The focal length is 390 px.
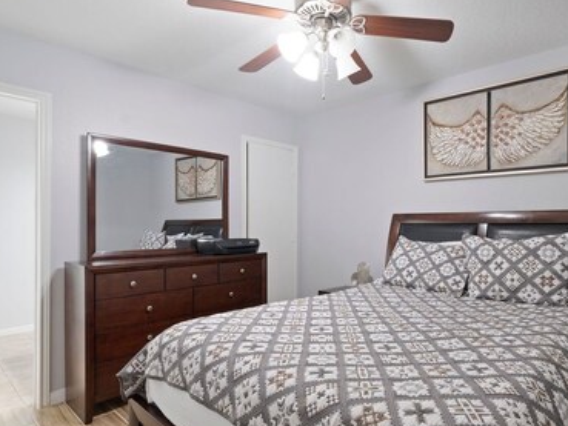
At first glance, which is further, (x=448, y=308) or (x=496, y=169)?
(x=496, y=169)

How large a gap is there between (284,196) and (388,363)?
3201mm

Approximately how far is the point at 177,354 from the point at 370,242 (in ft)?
7.95

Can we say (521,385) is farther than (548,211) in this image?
No

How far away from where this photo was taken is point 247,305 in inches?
136

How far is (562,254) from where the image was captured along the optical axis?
2082 millimetres

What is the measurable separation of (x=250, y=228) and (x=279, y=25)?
2.03 metres

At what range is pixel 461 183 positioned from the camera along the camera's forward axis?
3033mm

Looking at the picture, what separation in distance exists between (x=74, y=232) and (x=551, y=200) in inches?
135

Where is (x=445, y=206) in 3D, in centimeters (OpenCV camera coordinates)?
(137, -5, 313)

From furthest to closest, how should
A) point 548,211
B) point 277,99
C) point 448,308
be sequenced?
point 277,99
point 548,211
point 448,308

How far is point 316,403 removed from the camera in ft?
3.49

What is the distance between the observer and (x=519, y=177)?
2.70 meters

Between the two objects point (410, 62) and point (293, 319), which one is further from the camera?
point (410, 62)

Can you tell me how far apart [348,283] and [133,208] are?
6.67 ft

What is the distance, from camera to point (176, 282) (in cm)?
303

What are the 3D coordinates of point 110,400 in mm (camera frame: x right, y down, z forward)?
(-1186, 1329, 2904)

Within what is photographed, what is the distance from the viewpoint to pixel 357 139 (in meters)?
3.86

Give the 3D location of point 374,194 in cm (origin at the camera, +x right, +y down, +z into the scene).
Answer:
(89, -17, 367)

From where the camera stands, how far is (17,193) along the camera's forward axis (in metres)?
4.98

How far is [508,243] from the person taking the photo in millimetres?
2318

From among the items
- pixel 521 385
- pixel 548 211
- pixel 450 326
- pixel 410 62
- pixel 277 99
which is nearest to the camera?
pixel 521 385

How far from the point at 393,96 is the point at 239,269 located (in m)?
2.09
